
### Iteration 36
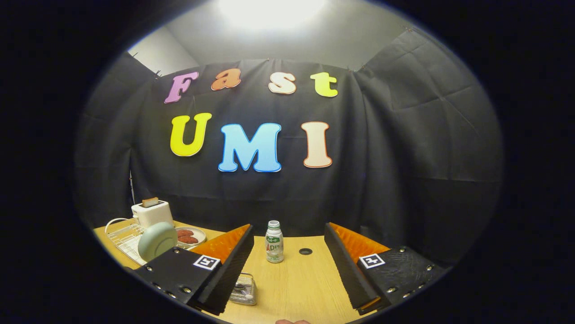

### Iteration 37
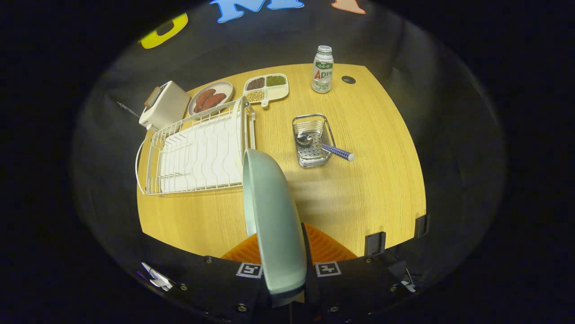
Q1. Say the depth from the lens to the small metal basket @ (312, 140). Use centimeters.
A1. 35.5cm.

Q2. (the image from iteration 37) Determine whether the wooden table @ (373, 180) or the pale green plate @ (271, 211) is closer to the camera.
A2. The pale green plate.

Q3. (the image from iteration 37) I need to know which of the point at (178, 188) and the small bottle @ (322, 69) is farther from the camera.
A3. The point at (178, 188).

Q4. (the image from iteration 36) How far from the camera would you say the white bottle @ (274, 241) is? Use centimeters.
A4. 40.0cm.

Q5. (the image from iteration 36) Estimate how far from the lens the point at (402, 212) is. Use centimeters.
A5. 52.9cm.

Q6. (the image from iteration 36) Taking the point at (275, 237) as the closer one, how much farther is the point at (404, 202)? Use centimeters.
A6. 13.2cm.

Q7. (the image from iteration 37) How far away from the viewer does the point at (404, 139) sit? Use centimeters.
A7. 34.4cm.

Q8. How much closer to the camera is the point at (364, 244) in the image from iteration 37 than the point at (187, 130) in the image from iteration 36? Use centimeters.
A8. 45.1cm.

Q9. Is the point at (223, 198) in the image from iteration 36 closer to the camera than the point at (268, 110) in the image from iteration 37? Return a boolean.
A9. False

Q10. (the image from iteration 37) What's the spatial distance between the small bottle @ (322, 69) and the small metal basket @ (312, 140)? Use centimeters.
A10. 23.0cm.

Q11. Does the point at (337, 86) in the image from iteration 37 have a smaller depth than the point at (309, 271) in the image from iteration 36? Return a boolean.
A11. False

